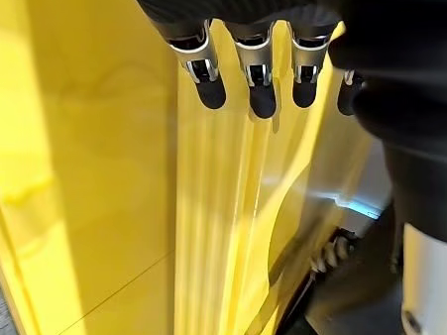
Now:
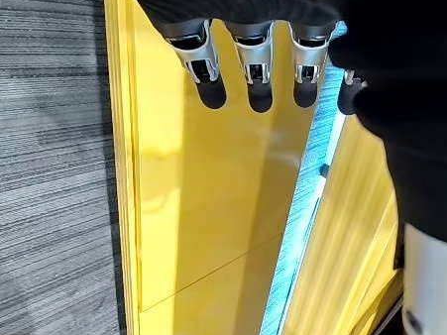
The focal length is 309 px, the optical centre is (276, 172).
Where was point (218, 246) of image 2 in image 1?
[131, 253]
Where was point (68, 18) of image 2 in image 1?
out of view
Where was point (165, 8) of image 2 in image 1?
on the gripper
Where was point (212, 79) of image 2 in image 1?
on the gripper
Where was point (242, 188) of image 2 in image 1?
[148, 184]
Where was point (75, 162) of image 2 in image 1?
out of view
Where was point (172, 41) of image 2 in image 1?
on the gripper
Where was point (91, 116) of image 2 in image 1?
out of view
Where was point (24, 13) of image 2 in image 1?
out of view
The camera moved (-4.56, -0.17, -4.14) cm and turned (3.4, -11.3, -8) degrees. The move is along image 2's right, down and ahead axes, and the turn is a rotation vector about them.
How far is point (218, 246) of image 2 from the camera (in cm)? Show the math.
In image 1: (131, 253)
Lens distortion: small
Without the rotation = (131, 253) rotated by (-3.4, 11.3, 8) degrees = (188, 251)
Disparity in x = 188 - 218 = -30 px
Pixels from centre = 188 - 276 = -88 px
Depth = (focal length × move right - pixels from centre × move ahead) / disparity = (309 × (-4.56) - (-88) × (-4.14)) / (-30) = (-1409.04 - 364.32) / (-30) = -1773.36 / (-30) = 59.1 cm
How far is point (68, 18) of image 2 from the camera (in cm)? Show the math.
In image 1: out of view, so can't triangulate
Depth by eye ≈ 43.2 cm
